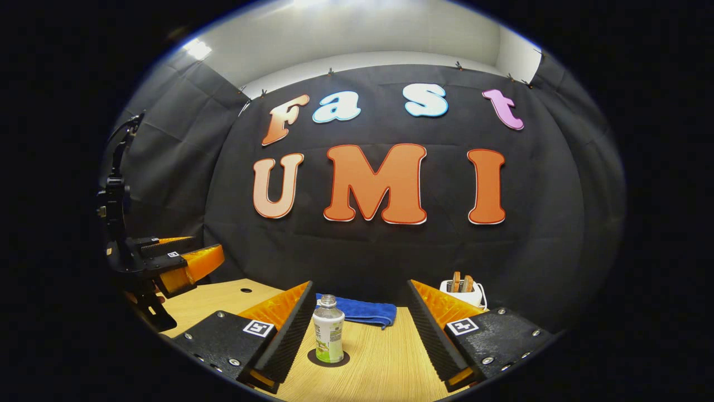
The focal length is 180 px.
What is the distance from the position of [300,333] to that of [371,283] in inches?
21.35

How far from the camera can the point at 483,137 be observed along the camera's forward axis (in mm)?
527

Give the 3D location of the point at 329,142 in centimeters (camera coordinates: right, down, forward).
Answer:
(-12.0, -29.3, 68.4)

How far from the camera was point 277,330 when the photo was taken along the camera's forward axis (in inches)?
2.67

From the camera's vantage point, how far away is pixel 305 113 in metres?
0.773

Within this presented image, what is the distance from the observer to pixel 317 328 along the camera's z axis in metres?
0.258

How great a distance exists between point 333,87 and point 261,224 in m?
0.890

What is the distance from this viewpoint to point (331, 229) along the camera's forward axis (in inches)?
24.32

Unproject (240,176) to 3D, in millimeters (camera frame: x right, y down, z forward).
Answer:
(-620, -176, 778)

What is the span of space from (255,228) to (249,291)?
1.086 feet

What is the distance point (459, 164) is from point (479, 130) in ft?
0.739

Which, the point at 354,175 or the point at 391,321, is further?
the point at 354,175

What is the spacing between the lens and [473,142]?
53.7 cm

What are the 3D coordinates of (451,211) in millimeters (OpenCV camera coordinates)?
(304, 23, 528)

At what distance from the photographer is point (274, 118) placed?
32.70 inches

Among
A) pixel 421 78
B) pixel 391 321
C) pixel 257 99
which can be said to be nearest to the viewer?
pixel 391 321

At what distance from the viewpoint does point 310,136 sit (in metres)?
0.720

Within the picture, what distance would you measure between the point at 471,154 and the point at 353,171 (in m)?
0.442

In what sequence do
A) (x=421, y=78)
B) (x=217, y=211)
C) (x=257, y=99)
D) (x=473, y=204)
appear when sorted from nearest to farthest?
(x=473, y=204)
(x=421, y=78)
(x=217, y=211)
(x=257, y=99)

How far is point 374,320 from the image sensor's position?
1.477ft

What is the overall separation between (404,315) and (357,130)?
0.819 meters

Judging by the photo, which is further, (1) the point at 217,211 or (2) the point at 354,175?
(1) the point at 217,211

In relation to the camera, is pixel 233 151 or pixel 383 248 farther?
pixel 233 151
